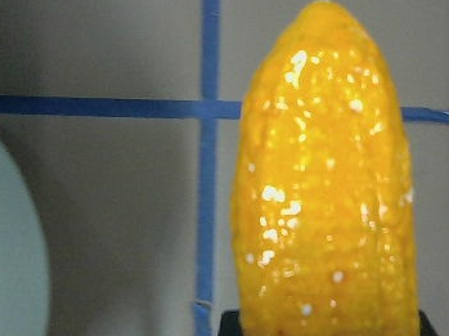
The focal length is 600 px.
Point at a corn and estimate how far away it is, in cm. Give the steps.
Pixel: (320, 198)
Opposite edges: (232, 226), (411, 217)
Span in pixels = sqrt((411 - 232)^2 + (226 - 217)^2) = 179 px
Physical span ≈ 4.2 cm
Distance from the camera = focal length * physical span / span in pixels = 600 * 4.2 / 179 = 14.1 cm
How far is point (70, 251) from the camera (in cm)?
32.3
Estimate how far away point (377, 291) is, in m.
0.134
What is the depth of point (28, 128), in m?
0.324
